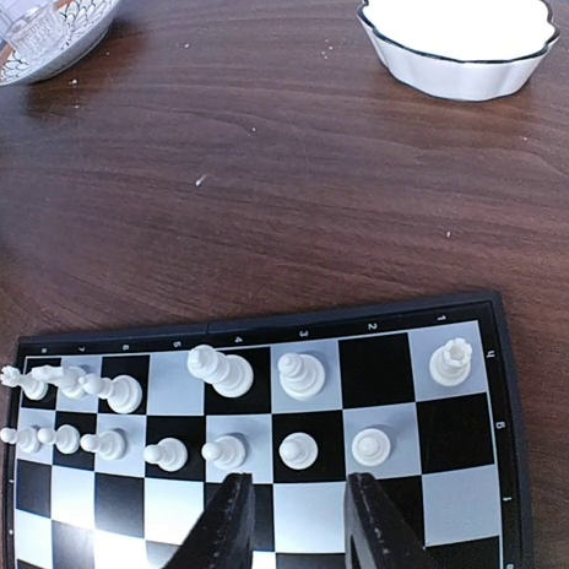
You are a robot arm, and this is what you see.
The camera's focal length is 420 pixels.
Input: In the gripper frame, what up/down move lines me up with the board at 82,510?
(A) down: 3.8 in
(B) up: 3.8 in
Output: A
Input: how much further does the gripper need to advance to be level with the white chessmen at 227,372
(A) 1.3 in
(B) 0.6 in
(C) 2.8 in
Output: C
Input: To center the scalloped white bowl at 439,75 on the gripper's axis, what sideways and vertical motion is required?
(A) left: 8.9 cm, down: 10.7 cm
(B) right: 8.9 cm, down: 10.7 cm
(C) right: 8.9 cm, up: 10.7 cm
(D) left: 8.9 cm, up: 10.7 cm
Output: C
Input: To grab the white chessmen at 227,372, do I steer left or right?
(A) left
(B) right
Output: A
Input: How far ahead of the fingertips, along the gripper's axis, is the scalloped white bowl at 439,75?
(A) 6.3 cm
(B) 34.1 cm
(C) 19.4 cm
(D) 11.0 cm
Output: C
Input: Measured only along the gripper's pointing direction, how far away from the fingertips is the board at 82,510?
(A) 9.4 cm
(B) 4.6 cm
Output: B
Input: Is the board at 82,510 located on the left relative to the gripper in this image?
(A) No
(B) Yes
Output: B
